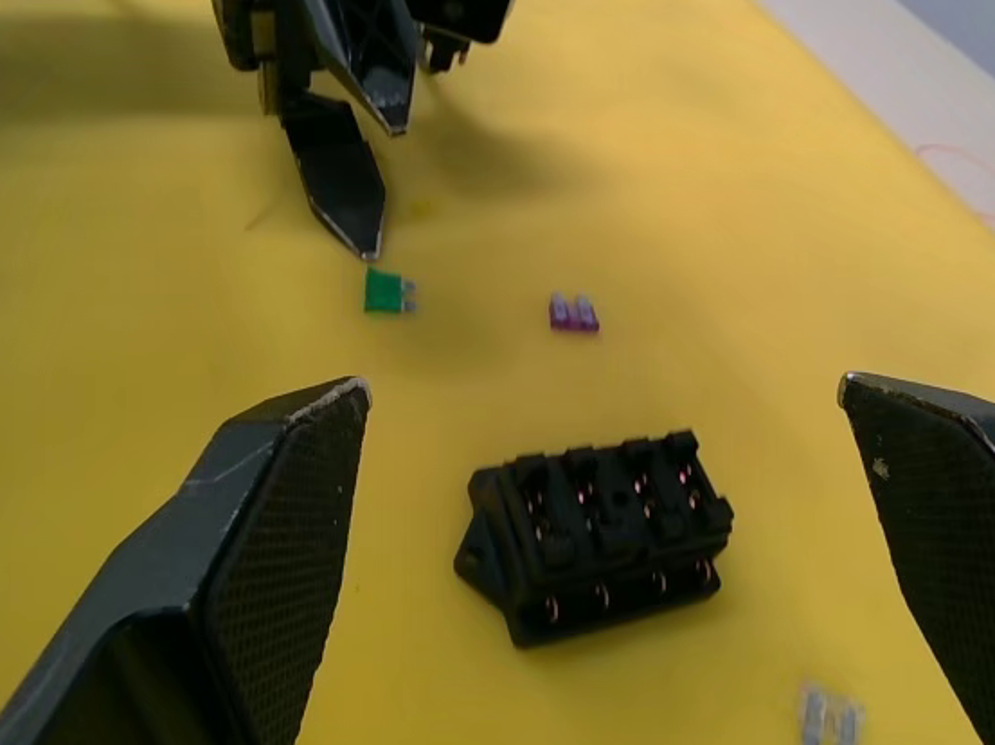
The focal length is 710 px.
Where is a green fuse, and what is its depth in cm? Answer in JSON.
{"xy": [387, 292], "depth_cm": 24.6}
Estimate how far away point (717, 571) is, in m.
0.215
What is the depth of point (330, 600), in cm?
8.6
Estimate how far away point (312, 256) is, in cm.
24.8
